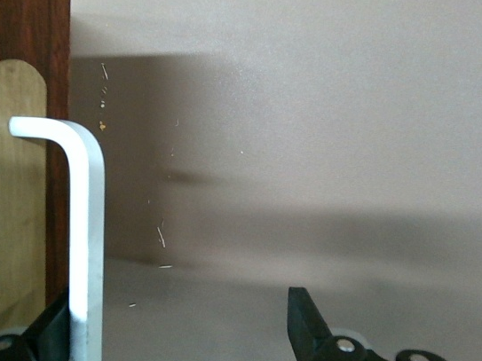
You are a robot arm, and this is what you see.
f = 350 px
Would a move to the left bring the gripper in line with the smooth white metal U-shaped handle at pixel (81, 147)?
Yes.
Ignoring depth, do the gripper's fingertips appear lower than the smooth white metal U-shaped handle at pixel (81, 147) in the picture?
Yes.
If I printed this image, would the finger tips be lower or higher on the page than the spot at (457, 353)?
Higher.
